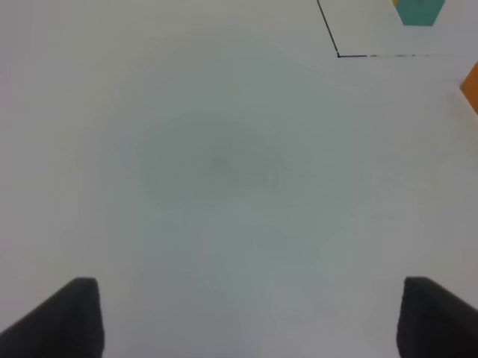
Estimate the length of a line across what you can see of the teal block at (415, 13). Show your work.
Physical span ≈ 4.9 cm
Endpoints: (398, 13), (438, 13)
Apparent span = 438 - 398 = 40 px
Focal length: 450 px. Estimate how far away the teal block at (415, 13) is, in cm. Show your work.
Depth = focal length * physical span / apparent span = 450 * 4.9 / 40 = 55.1 cm
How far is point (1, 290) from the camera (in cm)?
34.5
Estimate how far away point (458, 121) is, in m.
0.495
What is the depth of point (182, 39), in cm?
53.0
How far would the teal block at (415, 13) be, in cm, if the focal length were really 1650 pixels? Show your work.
Depth = focal length * physical span / apparent span = 1650 * 4.9 / 40 = 202.1 cm
